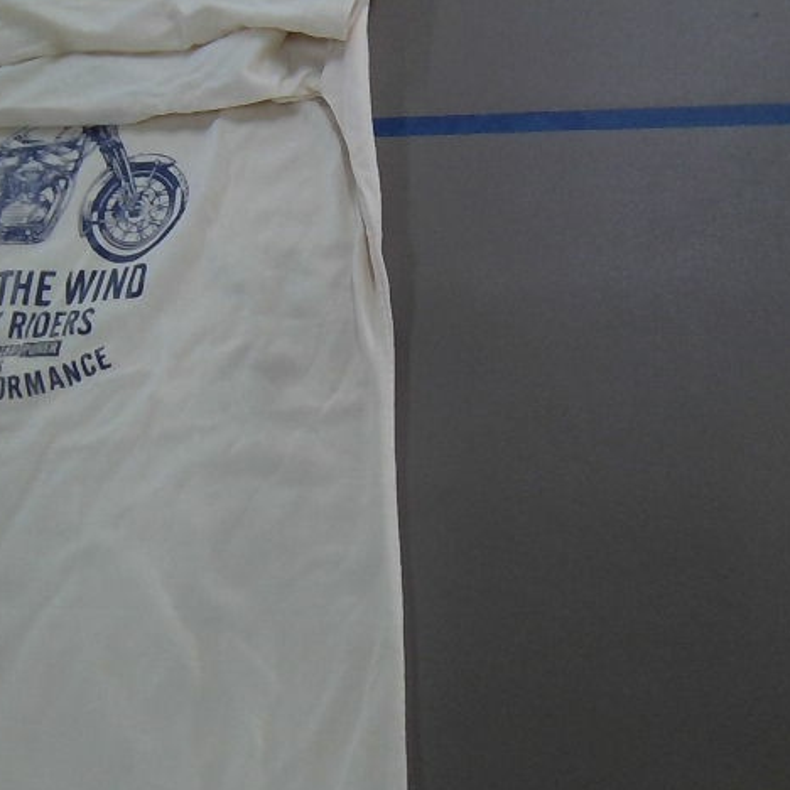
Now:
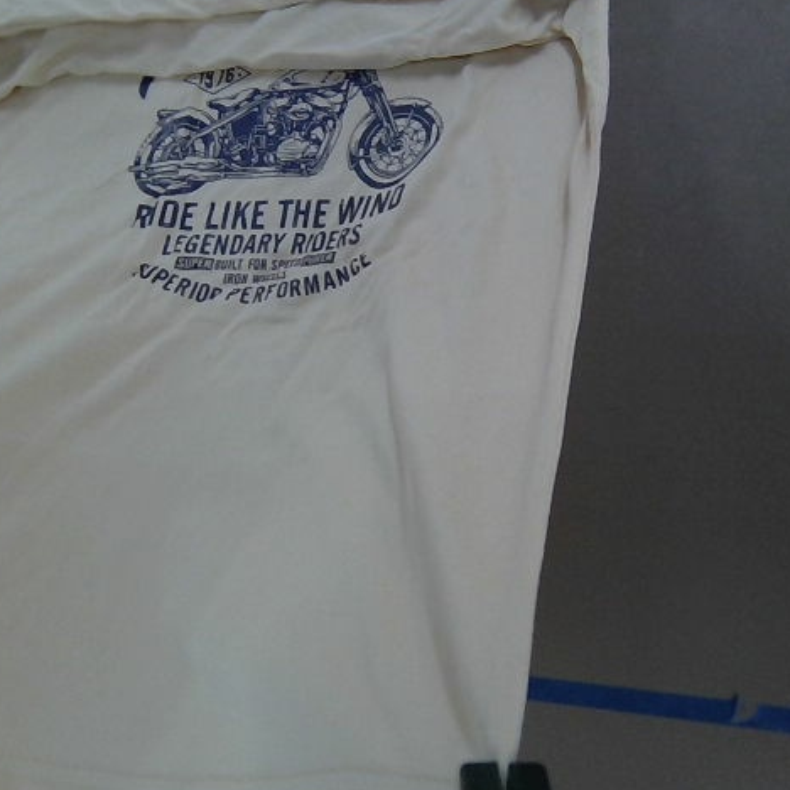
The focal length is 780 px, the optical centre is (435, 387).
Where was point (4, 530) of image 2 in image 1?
out of view
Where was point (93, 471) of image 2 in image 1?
out of view
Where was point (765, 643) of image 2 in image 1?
out of view
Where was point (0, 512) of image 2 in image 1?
out of view
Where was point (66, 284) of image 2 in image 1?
out of view
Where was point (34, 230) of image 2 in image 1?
out of view
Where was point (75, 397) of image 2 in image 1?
out of view
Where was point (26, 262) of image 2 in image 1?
out of view
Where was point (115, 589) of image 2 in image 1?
out of view
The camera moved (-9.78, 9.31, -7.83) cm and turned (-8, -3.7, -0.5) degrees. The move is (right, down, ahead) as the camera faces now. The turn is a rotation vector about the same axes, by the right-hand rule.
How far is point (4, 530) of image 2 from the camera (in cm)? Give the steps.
Match in image 1: out of view, so can't triangulate
Depth ≈ 36.3 cm
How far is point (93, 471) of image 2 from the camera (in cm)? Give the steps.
Match in image 1: out of view, so can't triangulate
Depth ≈ 36.2 cm
